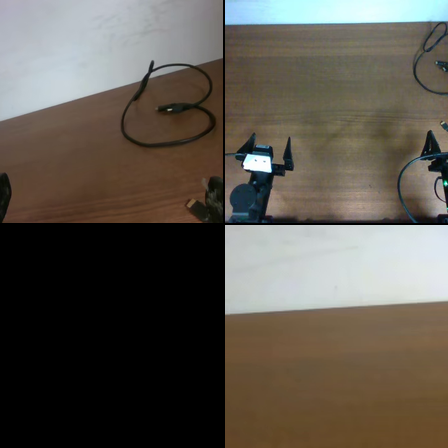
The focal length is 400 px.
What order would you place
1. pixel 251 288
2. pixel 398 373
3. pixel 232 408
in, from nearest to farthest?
pixel 232 408, pixel 398 373, pixel 251 288

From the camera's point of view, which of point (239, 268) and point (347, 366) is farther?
point (239, 268)

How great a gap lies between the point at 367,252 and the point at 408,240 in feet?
0.209

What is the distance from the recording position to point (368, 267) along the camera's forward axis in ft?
2.069

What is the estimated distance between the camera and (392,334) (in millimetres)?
566

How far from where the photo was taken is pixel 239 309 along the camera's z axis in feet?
2.028

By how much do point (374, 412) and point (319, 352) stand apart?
0.451ft

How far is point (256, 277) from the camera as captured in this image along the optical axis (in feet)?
1.975

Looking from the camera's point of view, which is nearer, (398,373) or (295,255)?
(398,373)

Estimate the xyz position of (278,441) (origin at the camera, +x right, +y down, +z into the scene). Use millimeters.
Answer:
(-53, 96, 359)

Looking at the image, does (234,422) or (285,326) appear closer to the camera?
(234,422)

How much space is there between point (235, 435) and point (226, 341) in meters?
0.194

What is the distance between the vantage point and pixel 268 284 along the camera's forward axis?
611mm

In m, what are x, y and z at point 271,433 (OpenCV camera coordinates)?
(-0.062, 0.091, 0.368)

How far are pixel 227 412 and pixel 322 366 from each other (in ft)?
0.442

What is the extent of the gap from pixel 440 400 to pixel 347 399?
0.096 metres

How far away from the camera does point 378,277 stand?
0.641 m

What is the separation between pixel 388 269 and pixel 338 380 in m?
0.251

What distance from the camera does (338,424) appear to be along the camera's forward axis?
385 millimetres

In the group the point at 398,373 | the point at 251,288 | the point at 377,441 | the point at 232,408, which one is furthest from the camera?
the point at 251,288

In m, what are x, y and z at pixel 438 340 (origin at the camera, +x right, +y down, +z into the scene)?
(0.135, 0.006, 0.550)

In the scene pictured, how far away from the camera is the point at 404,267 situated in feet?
2.107

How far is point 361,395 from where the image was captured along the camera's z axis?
16.93 inches
